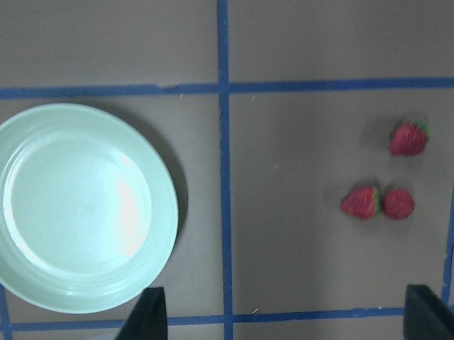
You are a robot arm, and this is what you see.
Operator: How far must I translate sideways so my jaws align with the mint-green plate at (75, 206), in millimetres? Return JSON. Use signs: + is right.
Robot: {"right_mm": -196}
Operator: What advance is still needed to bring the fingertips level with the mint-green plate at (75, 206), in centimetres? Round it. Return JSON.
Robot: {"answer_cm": 23}
